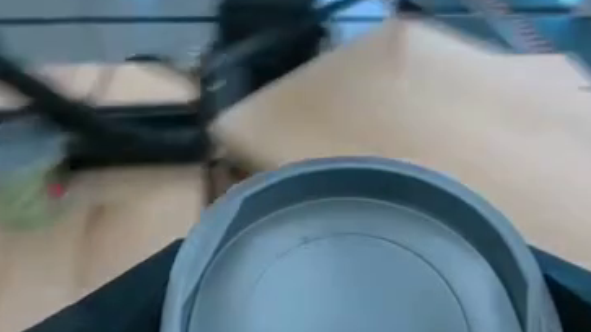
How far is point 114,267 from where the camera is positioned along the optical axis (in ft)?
1.269

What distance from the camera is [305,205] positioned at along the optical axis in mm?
108

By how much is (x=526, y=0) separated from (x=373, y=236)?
3153 mm

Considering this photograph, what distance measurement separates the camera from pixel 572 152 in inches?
10.89

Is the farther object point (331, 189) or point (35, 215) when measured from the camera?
point (35, 215)

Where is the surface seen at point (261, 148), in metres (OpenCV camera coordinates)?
(-0.017, -0.008, 0.265)

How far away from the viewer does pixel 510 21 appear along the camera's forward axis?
2656 mm

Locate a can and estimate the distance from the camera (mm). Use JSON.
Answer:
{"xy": [354, 298], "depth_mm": 96}

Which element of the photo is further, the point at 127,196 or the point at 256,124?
the point at 127,196

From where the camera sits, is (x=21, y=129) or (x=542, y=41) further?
(x=542, y=41)

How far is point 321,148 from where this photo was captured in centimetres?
26.7

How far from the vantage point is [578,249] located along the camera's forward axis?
22.6 cm

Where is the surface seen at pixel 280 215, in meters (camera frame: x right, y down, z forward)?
(-0.003, 0.010, 0.106)

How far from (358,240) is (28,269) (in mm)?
351

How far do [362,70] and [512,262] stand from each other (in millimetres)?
245

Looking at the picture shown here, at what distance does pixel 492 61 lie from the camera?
1.132 feet

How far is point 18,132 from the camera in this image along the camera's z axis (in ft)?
1.394

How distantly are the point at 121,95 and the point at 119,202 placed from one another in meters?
0.160
